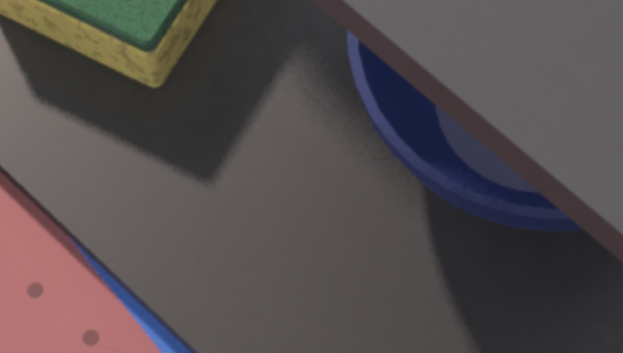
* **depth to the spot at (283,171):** 551 mm.
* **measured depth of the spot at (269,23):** 572 mm.
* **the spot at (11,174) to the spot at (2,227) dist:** 16 mm.
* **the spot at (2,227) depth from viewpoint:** 553 mm.
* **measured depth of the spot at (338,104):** 560 mm.
